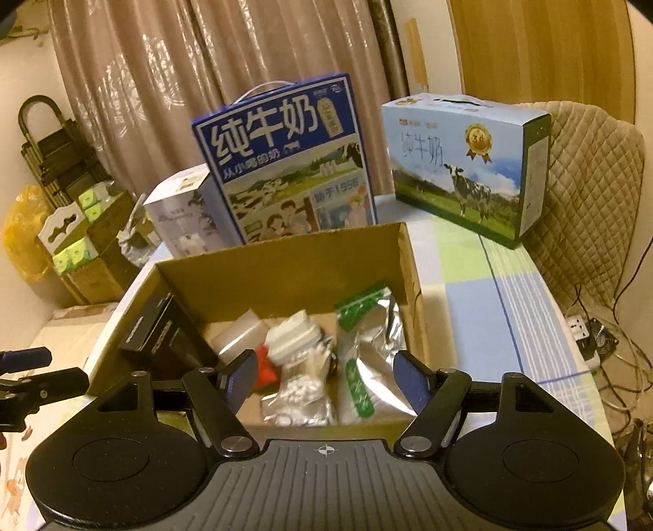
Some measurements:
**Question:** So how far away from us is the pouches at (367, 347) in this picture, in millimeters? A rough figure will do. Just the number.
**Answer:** 312

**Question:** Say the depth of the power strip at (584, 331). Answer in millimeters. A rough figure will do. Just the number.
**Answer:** 482

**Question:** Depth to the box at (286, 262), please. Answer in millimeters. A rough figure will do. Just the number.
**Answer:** 355

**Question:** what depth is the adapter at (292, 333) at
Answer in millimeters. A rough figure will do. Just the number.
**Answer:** 347

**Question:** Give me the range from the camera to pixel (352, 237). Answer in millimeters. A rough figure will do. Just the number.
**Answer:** 325

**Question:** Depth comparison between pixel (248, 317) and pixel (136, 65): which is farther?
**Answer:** pixel (136, 65)

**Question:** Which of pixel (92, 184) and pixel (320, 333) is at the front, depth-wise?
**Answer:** pixel (320, 333)

